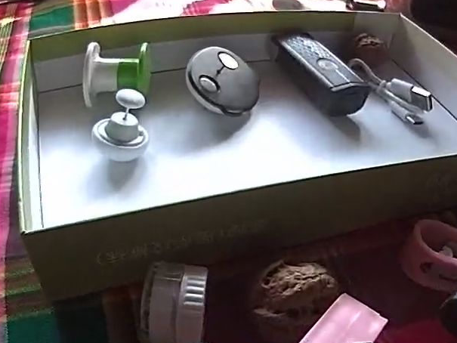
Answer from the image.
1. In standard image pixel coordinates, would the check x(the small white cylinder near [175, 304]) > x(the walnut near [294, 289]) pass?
No
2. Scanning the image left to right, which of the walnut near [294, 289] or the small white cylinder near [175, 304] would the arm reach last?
The walnut
